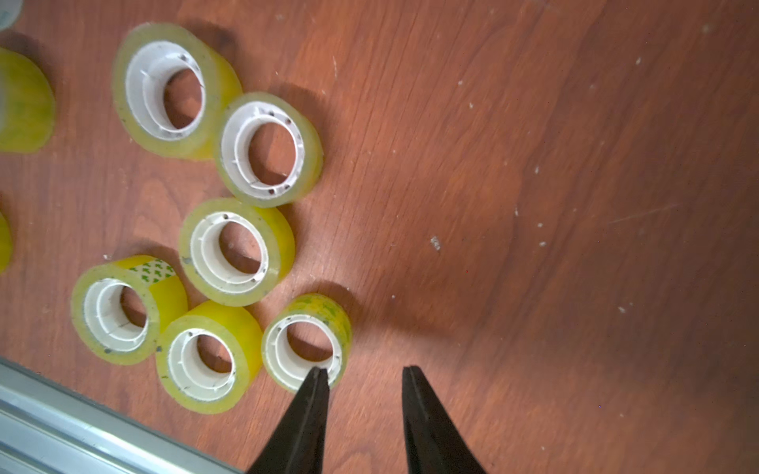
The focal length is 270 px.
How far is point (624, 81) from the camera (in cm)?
10.5
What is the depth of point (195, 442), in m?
0.154
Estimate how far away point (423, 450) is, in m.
0.075
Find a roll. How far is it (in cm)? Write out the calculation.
Position in the image: (122, 343)
Endpoints: (86, 271), (160, 333)
Apparent size = √((160 − 86)² + (333 − 271)²) = 97 px
True size ≈ 4.3 cm
Distance = focal length × true size ÷ apparent size = 270 × 4.3 ÷ 97 = 12.0 cm
